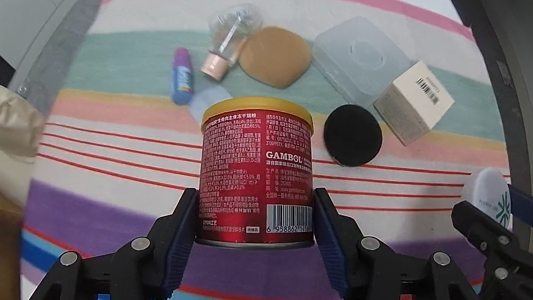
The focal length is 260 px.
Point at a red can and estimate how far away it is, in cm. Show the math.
Pixel: (255, 176)
Opposite edges: (254, 97), (254, 248)
Apparent span = 248 − 97 = 151 px
Real span ≈ 5.9 cm
Distance = focal length × real span ÷ apparent span = 260 × 5.9 ÷ 151 = 10.2 cm
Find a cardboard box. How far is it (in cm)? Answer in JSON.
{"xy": [412, 105], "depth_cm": 17.2}
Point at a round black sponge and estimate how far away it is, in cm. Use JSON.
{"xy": [353, 135], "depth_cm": 20.1}
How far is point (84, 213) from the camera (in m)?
0.18
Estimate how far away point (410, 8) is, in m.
0.28
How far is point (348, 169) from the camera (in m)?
0.20
